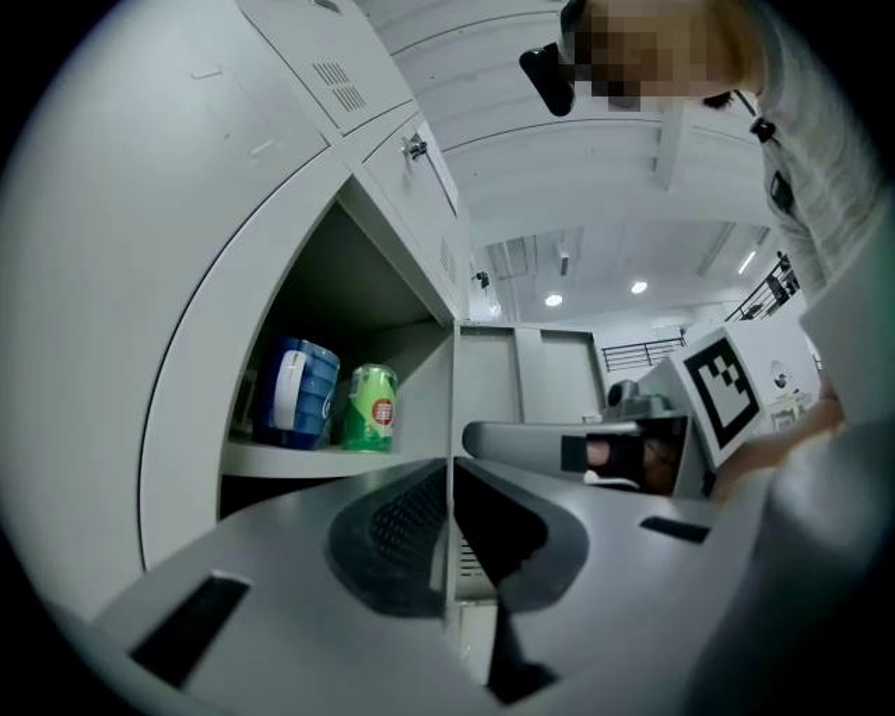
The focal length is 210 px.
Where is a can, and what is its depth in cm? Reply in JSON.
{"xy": [368, 431], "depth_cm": 23.5}
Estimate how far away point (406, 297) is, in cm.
32.5
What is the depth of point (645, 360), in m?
4.532
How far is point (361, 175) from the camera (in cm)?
14.3
